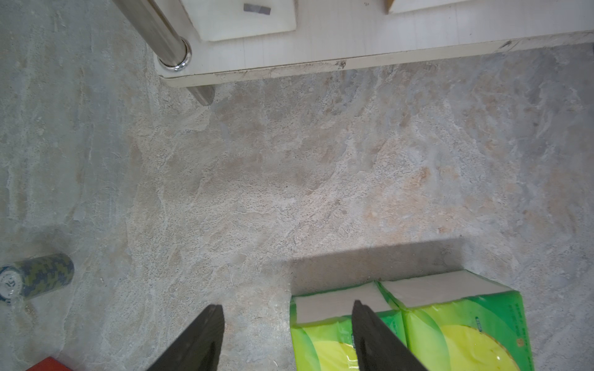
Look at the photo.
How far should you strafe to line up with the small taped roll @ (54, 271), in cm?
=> left by 25.7 centimeters
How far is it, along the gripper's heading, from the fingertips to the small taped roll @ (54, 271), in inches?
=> approx. 4.1 inches
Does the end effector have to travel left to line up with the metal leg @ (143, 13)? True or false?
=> true
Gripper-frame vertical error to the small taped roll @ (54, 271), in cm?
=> down by 8.4 centimeters
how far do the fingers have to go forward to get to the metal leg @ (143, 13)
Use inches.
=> approx. 4.3 inches
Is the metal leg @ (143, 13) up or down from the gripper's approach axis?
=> up
